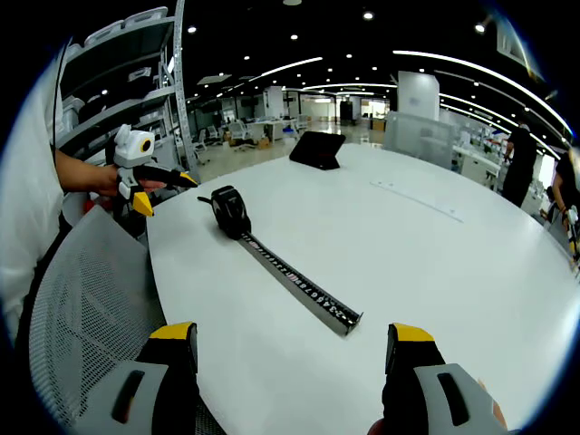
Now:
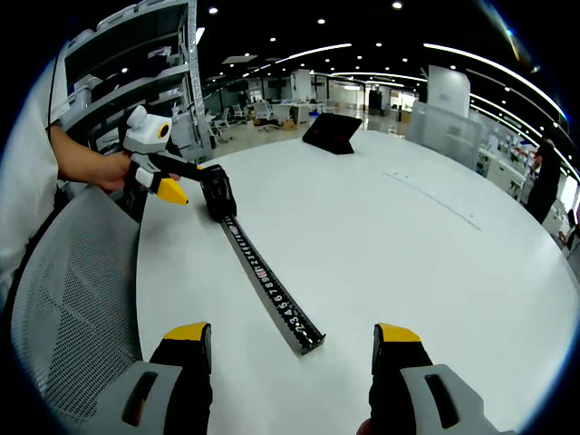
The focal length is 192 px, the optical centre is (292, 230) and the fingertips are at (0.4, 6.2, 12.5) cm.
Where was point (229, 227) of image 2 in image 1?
[249, 243]
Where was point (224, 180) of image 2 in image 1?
[239, 200]
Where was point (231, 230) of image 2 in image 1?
[252, 245]
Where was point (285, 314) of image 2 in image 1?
[324, 306]
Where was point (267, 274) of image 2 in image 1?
[298, 277]
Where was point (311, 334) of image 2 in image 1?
[349, 317]
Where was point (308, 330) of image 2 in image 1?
[346, 314]
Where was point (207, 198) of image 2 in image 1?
[221, 218]
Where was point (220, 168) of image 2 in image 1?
[233, 188]
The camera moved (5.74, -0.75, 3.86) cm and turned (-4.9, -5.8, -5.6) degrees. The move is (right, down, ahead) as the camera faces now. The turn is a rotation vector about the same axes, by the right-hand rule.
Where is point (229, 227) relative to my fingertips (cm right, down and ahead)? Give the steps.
In image 1: (249, 243)
Lens distortion: small
Corrected for the turn = (249, 243) rotated by (4.9, 5.8, 5.6) degrees = (269, 223)
Parallax in x = 269 - 229 = 40 px
Pixels from centre = 269 - 292 = -23 px
Depth = (focal length * move right - pixels from centre * move ahead) / parallax = (192 * 5.74 - (-23) * 3.86) / 40 = (1102.08 - (-88.78)) / 40 = 1190.86 / 40 = 29.8 cm
Right of the camera: about -10.0 cm
Down from the camera: about -0.4 cm
Offset = (right, down, depth) - fingertips = (-10.0, -0.4, 29.8) - (0.4, 6.2, 12.5) = (-10.4, -6.6, 17.3) cm
Would closing now pinch that exact spot? no
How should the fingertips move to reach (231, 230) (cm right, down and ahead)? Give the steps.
In image 1: (252, 245)
Lens distortion: small
Corrected for the turn = (252, 245) rotated by (4.9, 5.8, 5.6) degrees = (272, 225)
Parallax in x = 272 - 231 = 41 px
Pixels from centre = 272 - 292 = -20 px
Depth = (focal length * move right - pixels from centre * move ahead) / parallax = (192 * 5.74 - (-20) * 3.86) / 41 = (1102.08 - (-77.2)) / 41 = 1179.28 / 41 = 28.8 cm
Right of the camera: about -9.4 cm
Down from the camera: about 0.0 cm
Offset = (right, down, depth) - fingertips = (-9.4, 0.0, 28.8) - (0.4, 6.2, 12.5) = (-9.8, -6.2, 16.3) cm
Would closing now pinch that exact spot? no
